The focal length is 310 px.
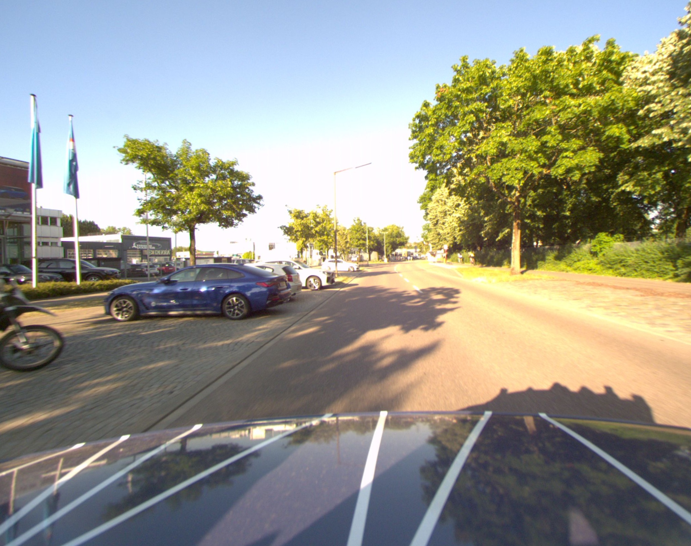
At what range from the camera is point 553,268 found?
69.0 ft

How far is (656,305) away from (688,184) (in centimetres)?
820

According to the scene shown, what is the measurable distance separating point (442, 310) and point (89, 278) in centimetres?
2097

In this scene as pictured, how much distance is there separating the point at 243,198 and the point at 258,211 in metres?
1.25

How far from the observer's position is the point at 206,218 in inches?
689

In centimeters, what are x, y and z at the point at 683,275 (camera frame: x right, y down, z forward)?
(1394, 13, 1105)

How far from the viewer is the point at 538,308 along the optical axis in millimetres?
9453

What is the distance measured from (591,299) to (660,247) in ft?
25.6

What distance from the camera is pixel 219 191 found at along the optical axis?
16276 mm

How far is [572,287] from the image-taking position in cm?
1366

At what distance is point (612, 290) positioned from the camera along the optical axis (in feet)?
38.5

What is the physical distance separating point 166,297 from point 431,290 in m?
10.9

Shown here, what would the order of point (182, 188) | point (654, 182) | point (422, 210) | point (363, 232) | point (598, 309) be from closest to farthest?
point (598, 309), point (654, 182), point (182, 188), point (363, 232), point (422, 210)

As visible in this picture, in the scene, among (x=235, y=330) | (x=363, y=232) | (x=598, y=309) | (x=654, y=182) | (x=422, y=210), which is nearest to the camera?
(x=235, y=330)

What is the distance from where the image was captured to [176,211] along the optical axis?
1691 centimetres

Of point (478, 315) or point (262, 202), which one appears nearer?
point (478, 315)

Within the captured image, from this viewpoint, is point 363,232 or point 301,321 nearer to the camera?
point 301,321

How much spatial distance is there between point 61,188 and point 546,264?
2915 centimetres

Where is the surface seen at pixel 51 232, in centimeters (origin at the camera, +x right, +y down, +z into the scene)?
(-5115, -745, 6156)

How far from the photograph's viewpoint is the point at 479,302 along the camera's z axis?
10820 millimetres

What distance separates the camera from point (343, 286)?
1828 cm

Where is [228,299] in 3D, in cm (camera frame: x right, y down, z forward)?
(-296, 67, 853)

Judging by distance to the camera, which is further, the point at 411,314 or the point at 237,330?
the point at 411,314
